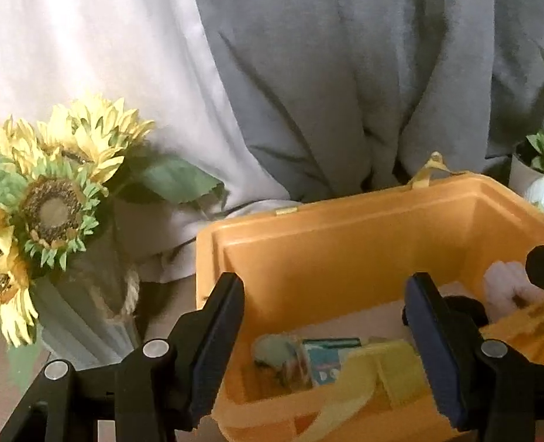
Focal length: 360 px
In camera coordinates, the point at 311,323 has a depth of 36 centimetres.
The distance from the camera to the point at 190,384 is 7 centimetres.
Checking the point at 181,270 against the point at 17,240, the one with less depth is the point at 17,240.
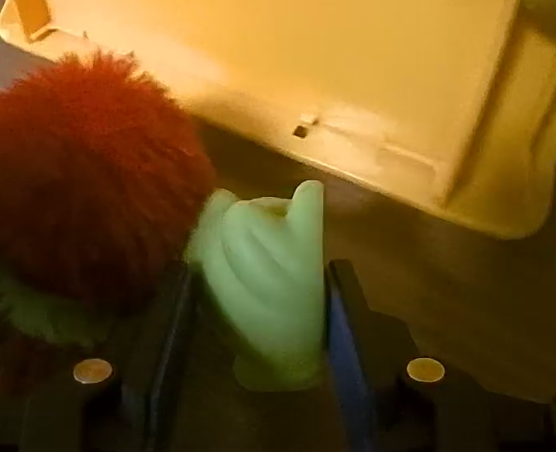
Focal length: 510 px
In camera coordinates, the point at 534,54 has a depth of 12 centimetres.
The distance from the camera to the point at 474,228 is 17 centimetres.
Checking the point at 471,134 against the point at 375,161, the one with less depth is the point at 471,134.
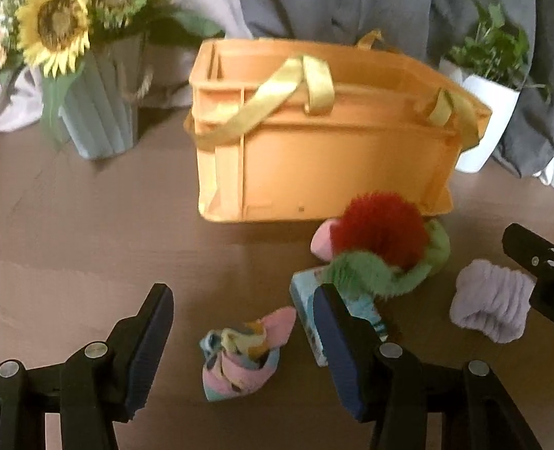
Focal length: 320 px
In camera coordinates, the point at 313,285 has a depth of 23 centimetres.
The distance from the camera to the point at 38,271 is 24 centimetres.
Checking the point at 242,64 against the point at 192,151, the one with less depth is the point at 242,64.
